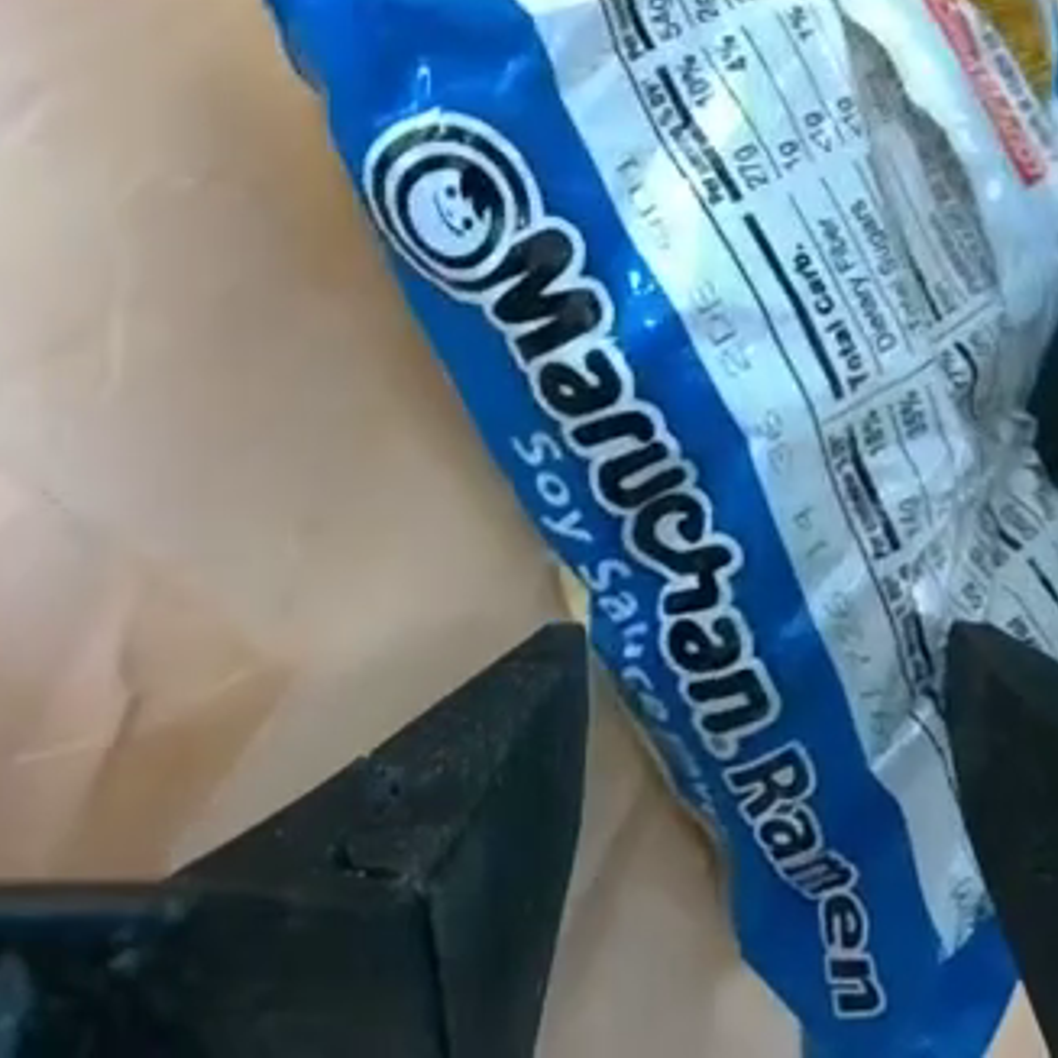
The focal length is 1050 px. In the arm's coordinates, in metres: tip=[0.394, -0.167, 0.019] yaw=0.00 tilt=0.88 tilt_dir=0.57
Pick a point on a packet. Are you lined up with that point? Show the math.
Packet: at (732, 182)
Where the gripper would land if lowered vertically: (769, 668)
Gap right in the image ≈ -0.018 m
Gap up in the image ≈ 0.044 m
Image right, in the arm's axes = (cos(yaw), sin(yaw)) = (cos(0.00), sin(0.00)) = (1.000, 0.000)
Image up, in the arm's axes = (-sin(yaw), cos(yaw)) = (0.000, 1.000)
Move = gap right × image right + gap up × image up = -0.018 × (1.000, 0.000) + 0.044 × (0.000, 1.000) = (-0.018, 0.044) m
New position = tip + move = (0.394, -0.167) + (-0.018, 0.044) = (0.376, -0.123) m
Distance to move = √((-0.018)² + 0.044²) = 0.048 m
Lined up (within 0.02 m)? 0.048 ≥ 0.02, so no
